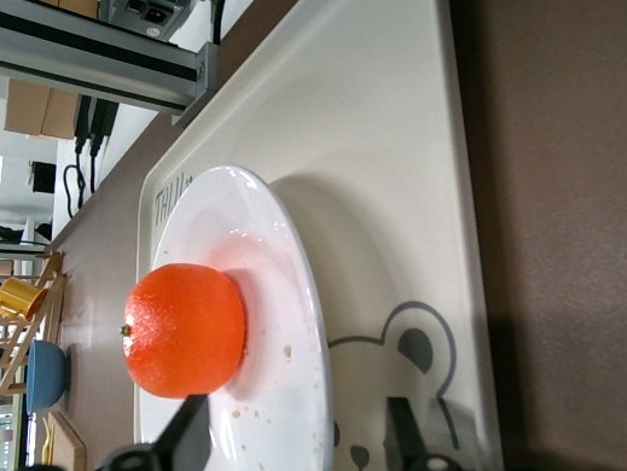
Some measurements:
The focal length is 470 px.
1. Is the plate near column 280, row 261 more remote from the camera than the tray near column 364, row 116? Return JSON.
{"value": true}
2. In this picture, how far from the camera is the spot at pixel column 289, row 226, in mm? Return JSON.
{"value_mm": 185}
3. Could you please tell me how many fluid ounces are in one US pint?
16 US fluid ounces
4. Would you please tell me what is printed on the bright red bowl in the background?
The bowl is blue, not red, and no print is visible on it.
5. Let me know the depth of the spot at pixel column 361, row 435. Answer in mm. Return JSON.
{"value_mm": 182}
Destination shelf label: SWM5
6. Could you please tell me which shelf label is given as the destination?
SWM5
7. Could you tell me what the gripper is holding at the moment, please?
Nothing; it appears empty.
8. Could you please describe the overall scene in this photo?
The photo, which appears turned on its side, shows a round orange fruit on a white plate, set on a cream tray with a cartoon bear drawing. The tray rests on a brown surface, with dark gripper fingers at the edge of the view. In the background there are a blue bowl, a yellow cup on a wooden rack, cardboard boxes and some black cables.
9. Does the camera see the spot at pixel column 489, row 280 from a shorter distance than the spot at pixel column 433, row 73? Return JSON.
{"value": true}
